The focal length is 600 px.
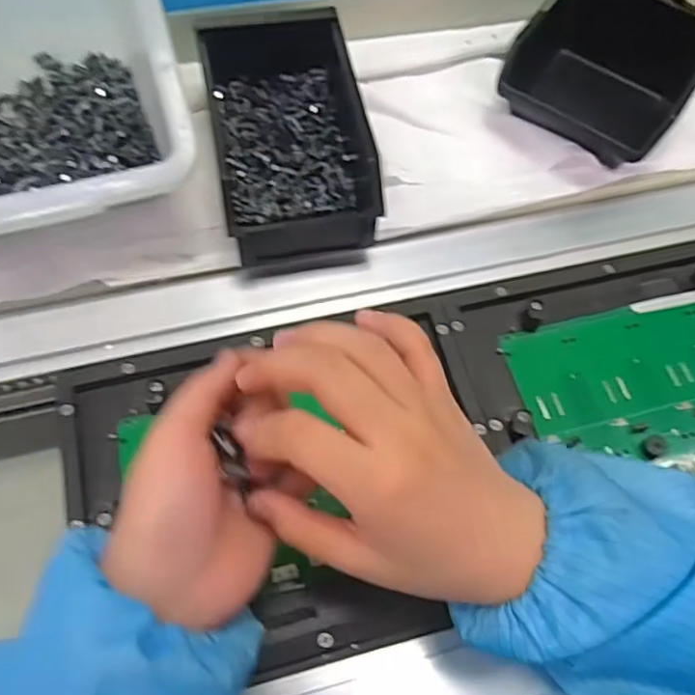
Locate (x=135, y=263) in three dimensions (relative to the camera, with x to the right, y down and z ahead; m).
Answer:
(-0.139, -0.055, 0.396)

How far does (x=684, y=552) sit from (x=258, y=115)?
0.377 metres

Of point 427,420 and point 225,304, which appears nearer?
point 427,420

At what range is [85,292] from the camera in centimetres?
38.5

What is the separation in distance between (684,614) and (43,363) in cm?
36.2

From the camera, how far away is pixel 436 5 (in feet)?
1.522

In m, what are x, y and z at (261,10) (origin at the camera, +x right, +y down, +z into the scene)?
(-0.061, -0.236, 0.433)

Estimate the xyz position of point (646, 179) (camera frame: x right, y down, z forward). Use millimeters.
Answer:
(221, -124, 455)

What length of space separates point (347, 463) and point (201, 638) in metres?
0.085

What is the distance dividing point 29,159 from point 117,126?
59mm

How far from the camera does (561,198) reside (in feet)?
1.455

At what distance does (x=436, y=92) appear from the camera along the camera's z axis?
474 millimetres

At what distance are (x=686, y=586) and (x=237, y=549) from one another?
18.5 centimetres

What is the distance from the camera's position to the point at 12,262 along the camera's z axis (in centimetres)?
39.8

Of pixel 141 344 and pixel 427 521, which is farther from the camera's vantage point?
pixel 141 344

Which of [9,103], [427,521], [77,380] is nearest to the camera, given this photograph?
[427,521]

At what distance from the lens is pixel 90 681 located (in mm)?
187

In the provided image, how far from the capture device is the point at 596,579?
0.760 ft

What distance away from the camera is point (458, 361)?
0.384m

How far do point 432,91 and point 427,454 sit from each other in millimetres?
342

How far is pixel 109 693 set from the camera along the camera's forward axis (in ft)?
0.600

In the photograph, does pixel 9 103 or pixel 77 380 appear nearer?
pixel 77 380

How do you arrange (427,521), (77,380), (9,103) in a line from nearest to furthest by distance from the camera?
(427,521) → (77,380) → (9,103)
